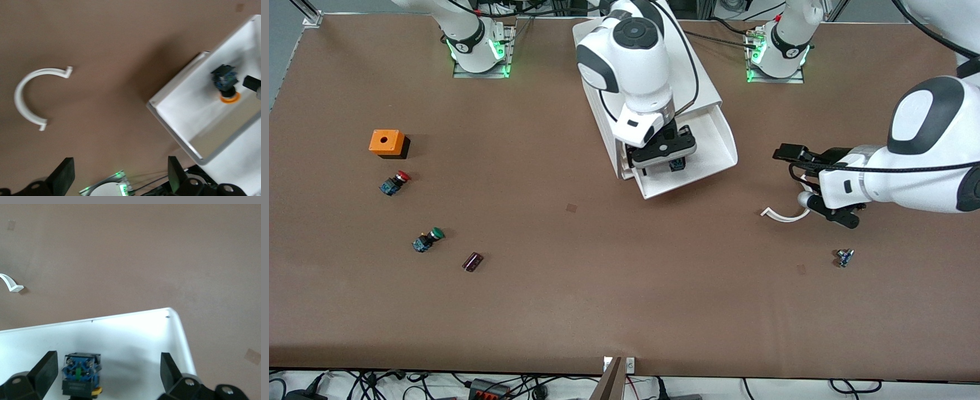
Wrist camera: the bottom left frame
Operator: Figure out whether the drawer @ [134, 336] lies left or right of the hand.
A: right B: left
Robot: A
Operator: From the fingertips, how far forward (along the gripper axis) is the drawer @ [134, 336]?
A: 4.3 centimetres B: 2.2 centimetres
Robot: A
